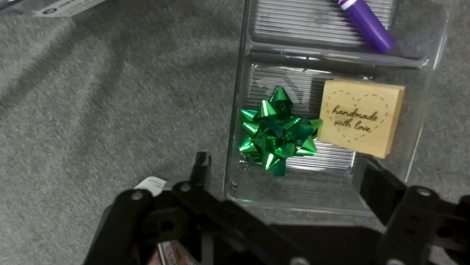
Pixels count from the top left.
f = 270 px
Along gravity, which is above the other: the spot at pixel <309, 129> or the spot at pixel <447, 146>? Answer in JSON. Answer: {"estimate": "spot at pixel <309, 129>"}
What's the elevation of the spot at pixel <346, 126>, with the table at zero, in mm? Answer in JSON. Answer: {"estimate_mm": 37}
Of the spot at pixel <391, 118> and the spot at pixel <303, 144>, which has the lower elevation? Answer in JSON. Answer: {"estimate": "spot at pixel <303, 144>"}
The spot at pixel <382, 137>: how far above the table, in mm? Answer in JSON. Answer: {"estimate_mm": 53}
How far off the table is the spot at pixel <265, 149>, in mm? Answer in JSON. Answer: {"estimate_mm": 26}
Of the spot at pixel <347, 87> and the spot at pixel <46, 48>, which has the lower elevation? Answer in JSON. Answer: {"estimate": "spot at pixel <46, 48>"}
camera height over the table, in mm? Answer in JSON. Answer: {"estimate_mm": 237}
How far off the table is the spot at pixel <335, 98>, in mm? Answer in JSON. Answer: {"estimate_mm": 31}
